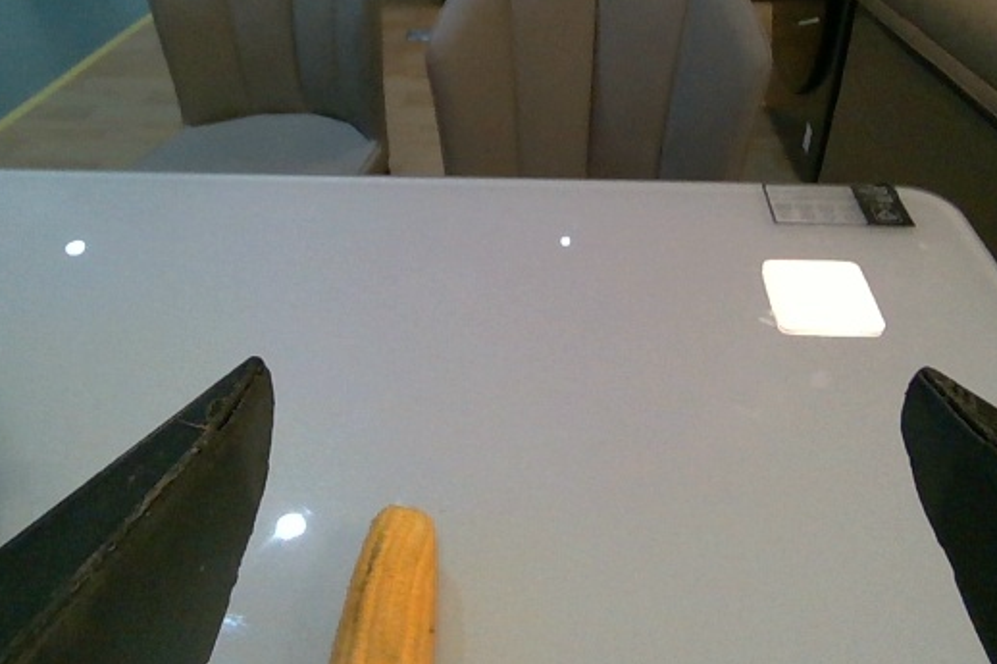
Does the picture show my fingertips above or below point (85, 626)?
Above.

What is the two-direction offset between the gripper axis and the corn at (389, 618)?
Left 7.1 cm; down 26.7 cm.

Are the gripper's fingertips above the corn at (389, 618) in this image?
Yes.

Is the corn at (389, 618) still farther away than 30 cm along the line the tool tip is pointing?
No.

